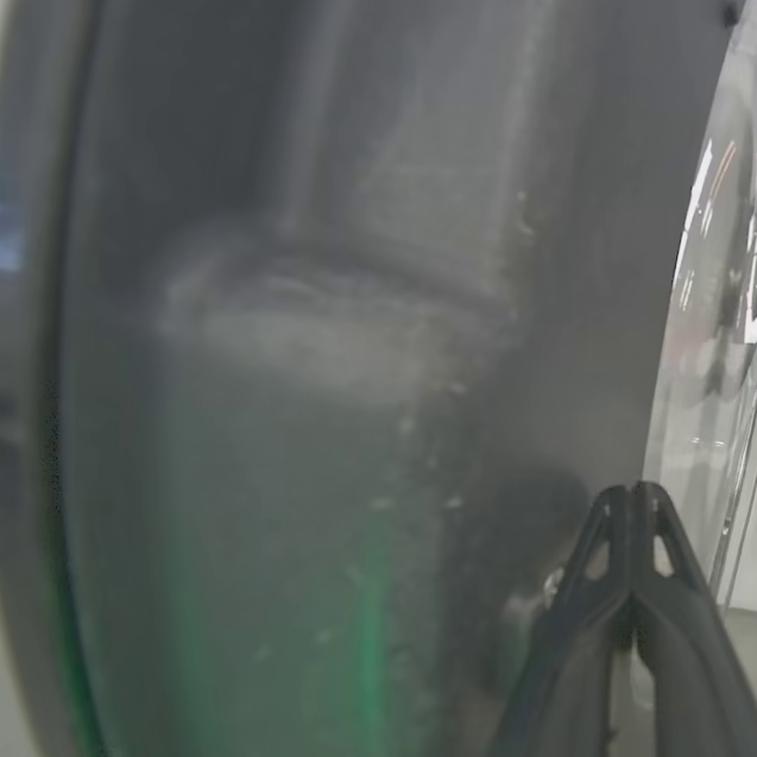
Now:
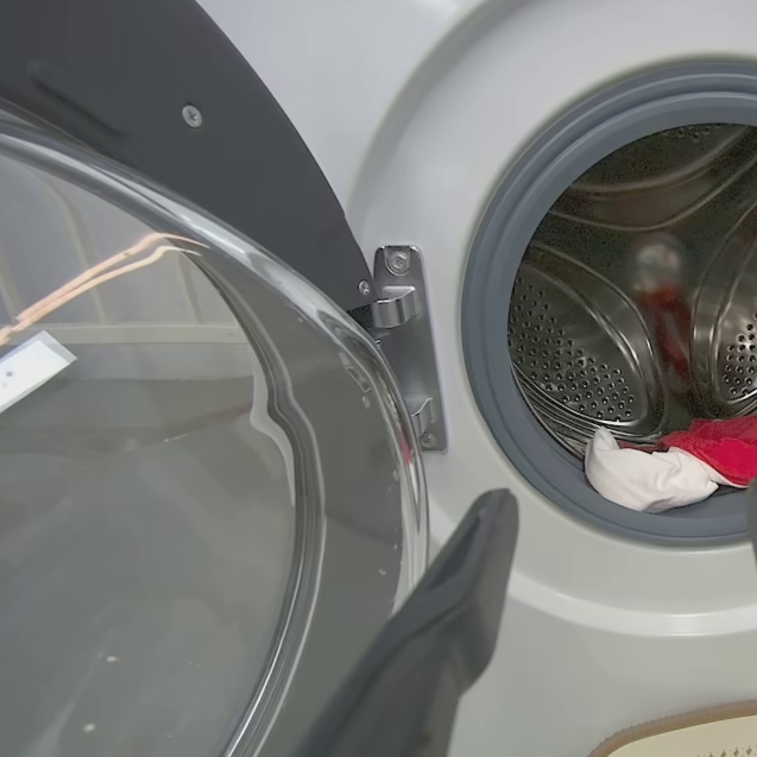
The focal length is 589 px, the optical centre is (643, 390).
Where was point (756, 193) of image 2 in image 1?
out of view
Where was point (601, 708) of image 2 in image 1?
out of view
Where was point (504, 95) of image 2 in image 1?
out of view
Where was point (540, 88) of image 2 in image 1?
out of view
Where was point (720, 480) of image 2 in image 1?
out of view
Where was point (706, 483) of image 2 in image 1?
out of view
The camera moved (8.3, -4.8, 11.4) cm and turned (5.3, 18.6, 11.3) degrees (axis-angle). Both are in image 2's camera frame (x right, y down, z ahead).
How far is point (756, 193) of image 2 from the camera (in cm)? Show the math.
Same point in image 1: out of view, so can't triangulate
Depth by eye: about 63.3 cm
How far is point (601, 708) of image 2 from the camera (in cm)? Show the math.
Same point in image 1: out of view, so can't triangulate
Depth by eye: about 48.8 cm
